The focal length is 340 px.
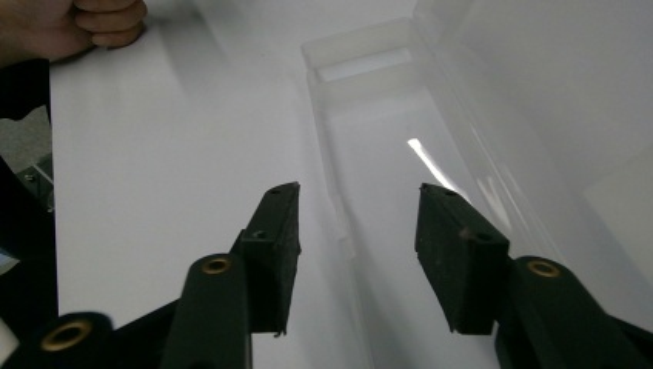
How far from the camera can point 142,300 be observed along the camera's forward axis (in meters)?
0.158

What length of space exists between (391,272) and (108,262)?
144mm

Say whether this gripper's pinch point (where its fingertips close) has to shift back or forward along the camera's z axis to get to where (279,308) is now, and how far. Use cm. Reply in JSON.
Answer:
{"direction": "back", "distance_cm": 3.7}

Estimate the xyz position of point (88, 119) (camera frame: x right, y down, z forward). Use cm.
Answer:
(-17.4, -4.8, 24.4)

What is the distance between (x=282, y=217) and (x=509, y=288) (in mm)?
52

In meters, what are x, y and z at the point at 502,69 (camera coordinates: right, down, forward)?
(0.099, -0.064, 0.186)

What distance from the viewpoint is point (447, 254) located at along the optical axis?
0.266 ft

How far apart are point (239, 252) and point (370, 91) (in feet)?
0.519

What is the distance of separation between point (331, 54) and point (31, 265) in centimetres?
32.2

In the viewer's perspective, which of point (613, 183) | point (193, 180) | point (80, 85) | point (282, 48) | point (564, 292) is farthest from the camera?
point (80, 85)

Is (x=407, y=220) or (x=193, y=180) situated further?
(x=193, y=180)

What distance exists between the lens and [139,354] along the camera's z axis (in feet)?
0.203

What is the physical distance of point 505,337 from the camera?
0.224 ft

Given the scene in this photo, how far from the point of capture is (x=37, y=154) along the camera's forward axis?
110.7 cm

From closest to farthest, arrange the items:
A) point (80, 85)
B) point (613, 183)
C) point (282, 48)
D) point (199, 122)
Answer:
point (613, 183) → point (199, 122) → point (282, 48) → point (80, 85)

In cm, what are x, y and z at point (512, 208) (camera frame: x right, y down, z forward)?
(8.4, 1.1, 15.0)

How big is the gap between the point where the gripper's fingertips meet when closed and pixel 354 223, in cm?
5.0

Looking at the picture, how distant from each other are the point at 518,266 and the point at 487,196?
96 millimetres

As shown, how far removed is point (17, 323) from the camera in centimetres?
25.9

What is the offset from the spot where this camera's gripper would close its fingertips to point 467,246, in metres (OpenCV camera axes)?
(0.021, 0.007, -0.042)

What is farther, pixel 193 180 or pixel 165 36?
pixel 165 36

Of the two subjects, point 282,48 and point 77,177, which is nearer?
point 77,177

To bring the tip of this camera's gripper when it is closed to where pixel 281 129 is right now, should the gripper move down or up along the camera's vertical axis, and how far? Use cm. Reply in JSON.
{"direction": "up", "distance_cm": 3.9}

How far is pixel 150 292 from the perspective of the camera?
159 mm

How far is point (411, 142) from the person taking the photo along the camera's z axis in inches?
7.10

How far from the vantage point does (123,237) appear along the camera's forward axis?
0.180 metres
